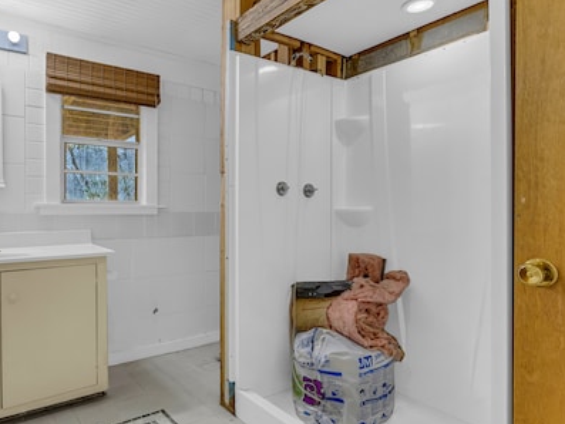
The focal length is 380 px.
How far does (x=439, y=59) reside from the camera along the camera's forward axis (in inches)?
83.0

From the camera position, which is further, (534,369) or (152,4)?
(152,4)

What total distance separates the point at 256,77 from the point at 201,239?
1.58 metres

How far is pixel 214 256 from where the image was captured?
10.6 feet

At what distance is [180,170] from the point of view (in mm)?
2986

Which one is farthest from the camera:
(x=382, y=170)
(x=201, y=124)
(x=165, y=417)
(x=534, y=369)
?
(x=201, y=124)

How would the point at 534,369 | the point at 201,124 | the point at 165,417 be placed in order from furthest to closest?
1. the point at 201,124
2. the point at 165,417
3. the point at 534,369

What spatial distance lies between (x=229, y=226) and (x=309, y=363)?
0.78m

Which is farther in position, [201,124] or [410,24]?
[201,124]

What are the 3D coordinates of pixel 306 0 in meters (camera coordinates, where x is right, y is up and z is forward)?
(0.09, 0.92, 1.64)

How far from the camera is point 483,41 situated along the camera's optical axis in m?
1.95

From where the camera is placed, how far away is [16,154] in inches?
86.1

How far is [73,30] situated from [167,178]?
1.25 meters

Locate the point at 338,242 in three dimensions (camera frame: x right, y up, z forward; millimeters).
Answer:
(320, -188, 2468)

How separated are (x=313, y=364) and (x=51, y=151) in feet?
6.86

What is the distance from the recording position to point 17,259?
175cm

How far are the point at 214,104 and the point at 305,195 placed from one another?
1.43 meters

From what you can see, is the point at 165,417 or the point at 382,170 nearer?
the point at 165,417

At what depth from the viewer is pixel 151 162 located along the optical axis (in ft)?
9.15

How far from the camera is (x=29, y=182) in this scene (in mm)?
2241

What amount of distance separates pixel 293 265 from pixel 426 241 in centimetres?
72

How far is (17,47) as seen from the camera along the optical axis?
7.06ft

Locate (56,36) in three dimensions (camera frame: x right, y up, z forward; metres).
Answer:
(-1.56, 1.21, 2.32)
